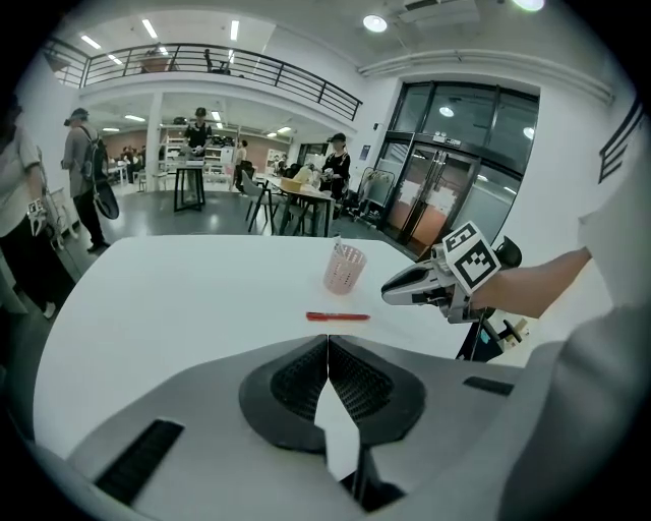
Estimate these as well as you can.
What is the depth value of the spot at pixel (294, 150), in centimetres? About 470.4 cm from the camera.
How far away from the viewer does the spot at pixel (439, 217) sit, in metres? Depth: 2.800 m.
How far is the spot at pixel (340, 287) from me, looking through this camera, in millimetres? About 362 mm.
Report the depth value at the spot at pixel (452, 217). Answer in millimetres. About 2587 mm.
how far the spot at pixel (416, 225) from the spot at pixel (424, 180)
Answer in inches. They're about 42.3 in apart.
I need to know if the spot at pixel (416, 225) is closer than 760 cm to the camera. Yes
